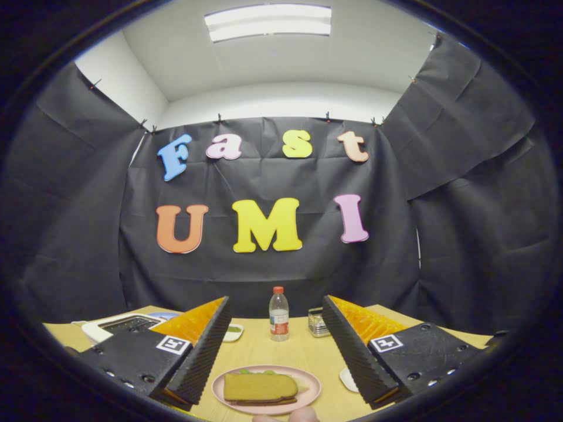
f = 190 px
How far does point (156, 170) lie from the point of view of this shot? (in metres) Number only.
1.015
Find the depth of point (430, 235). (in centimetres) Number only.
81.9
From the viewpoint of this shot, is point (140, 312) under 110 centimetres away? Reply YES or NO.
YES
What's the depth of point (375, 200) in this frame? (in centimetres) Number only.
105.8
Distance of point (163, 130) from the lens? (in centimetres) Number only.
109.3
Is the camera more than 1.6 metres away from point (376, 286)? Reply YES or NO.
NO
